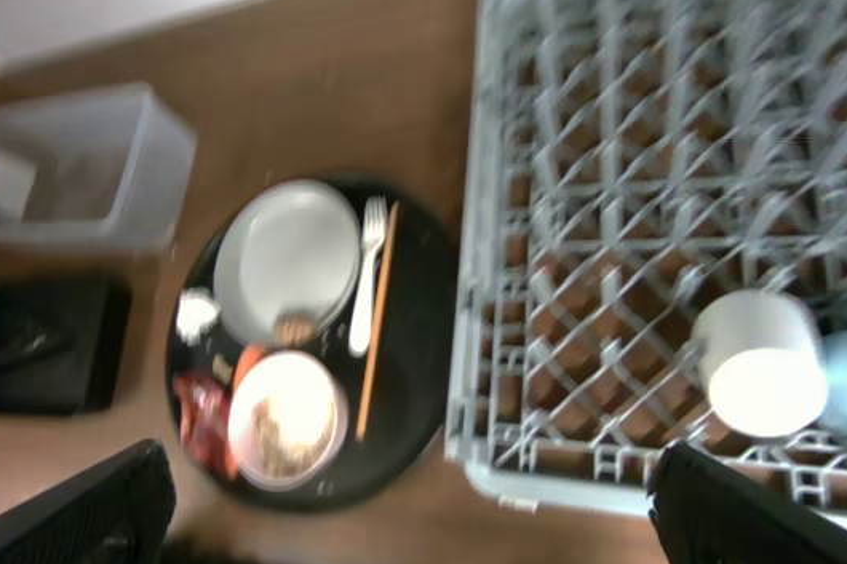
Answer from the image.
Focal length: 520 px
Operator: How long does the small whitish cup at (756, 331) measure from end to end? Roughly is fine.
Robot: 97 mm.
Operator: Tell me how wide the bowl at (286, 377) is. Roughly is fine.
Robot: 124 mm.
